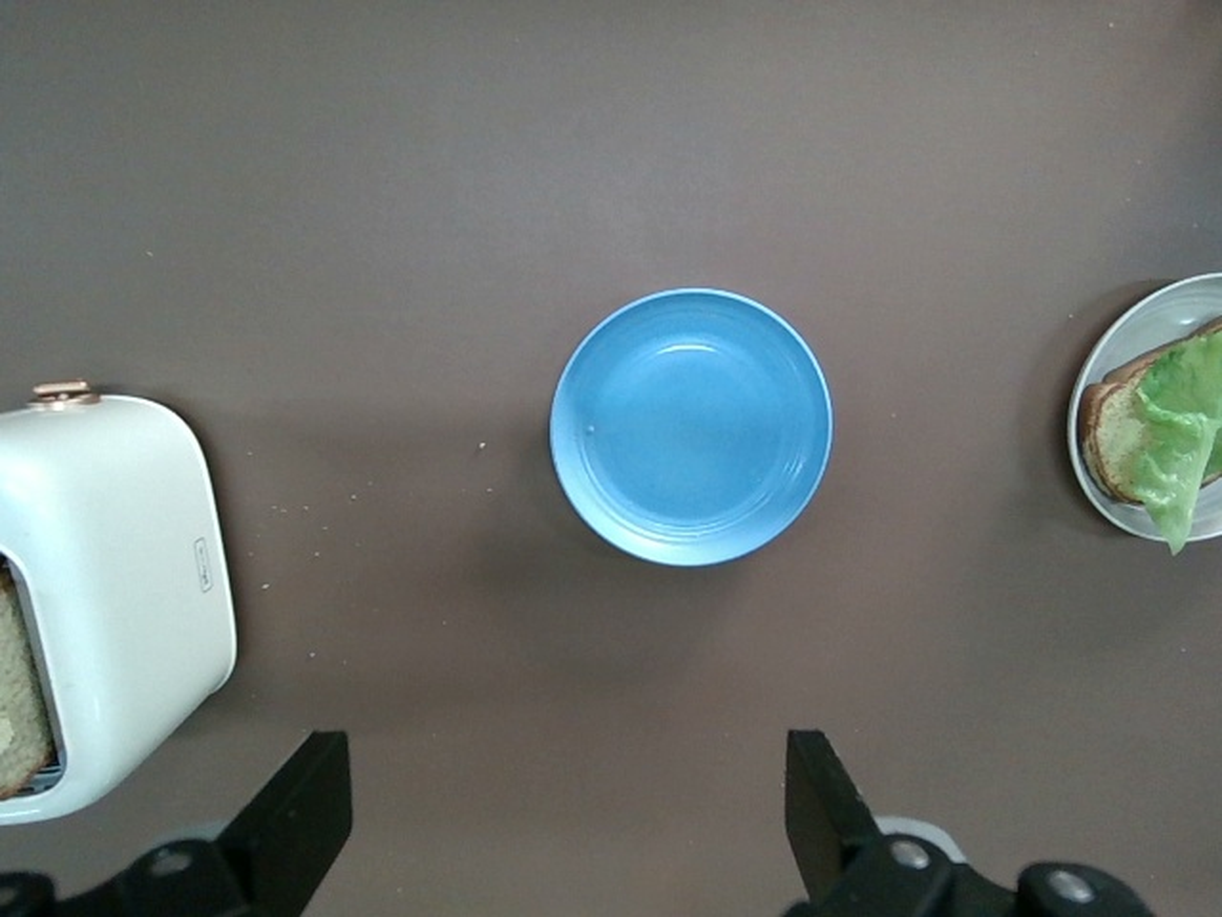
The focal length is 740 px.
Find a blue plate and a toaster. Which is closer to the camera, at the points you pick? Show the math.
Blue plate: at (694, 402), depth ≈ 53.1 cm
Toaster: at (111, 549), depth ≈ 41.4 cm
Compare the depths: 41.4 < 53.1
Closer to the camera: toaster
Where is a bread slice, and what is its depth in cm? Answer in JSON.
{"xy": [1110, 425], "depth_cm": 53.0}
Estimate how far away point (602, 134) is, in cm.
49.5
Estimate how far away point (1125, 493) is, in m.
0.54
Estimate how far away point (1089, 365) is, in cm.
52.8
